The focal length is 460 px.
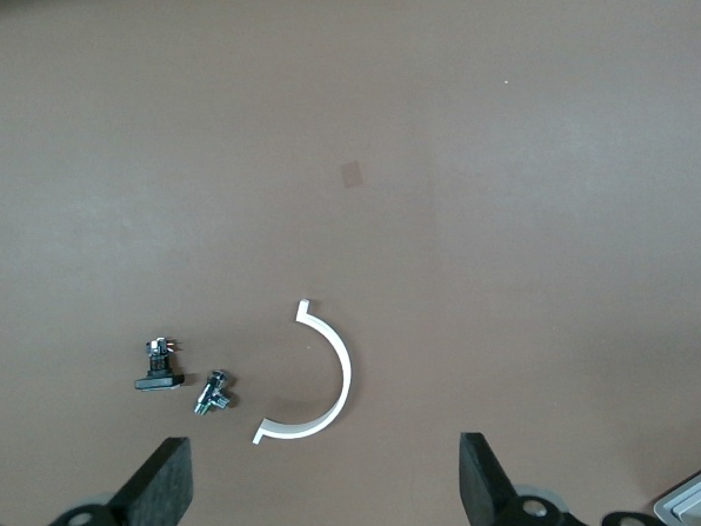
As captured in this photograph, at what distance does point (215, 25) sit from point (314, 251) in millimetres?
304

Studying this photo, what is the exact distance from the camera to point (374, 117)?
0.56 meters

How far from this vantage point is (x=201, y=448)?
60.1 centimetres

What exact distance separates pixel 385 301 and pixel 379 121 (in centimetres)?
22.1

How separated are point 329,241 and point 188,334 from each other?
222 mm

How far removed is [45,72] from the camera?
588mm

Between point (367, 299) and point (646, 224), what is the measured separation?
0.35 meters

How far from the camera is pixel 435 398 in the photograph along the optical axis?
57.3cm

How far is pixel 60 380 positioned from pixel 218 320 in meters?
0.24

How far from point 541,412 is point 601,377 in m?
0.09

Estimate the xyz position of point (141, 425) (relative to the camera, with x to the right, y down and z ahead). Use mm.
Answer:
(-280, 218, 606)

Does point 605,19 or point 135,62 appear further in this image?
point 135,62

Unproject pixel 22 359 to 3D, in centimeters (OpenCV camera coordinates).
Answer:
(-44.3, 13.1, 61.4)

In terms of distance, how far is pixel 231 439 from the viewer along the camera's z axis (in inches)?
23.51

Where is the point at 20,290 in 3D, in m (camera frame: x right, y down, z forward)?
(-0.441, 0.036, 0.608)

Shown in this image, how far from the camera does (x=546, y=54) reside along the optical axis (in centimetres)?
54.0

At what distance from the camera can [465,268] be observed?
1.841ft

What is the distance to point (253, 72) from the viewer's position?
568 millimetres

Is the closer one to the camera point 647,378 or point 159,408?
point 647,378

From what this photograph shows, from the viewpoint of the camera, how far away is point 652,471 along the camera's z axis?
557 mm
